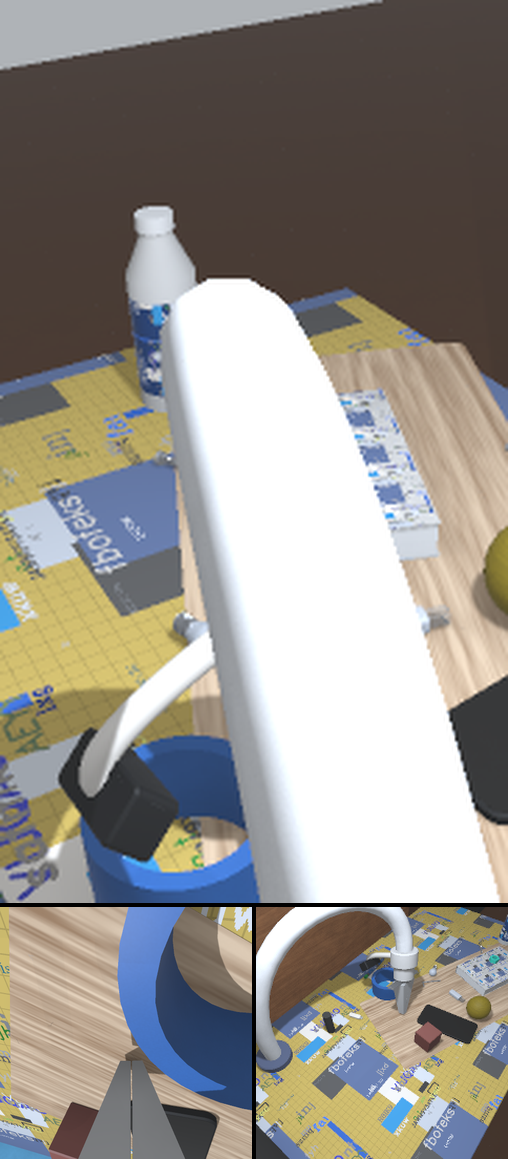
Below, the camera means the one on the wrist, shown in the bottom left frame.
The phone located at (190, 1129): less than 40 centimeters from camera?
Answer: Yes.
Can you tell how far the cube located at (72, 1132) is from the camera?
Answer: Approximately 20.4 centimeters.
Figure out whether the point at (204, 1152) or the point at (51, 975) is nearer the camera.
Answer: The point at (51, 975).
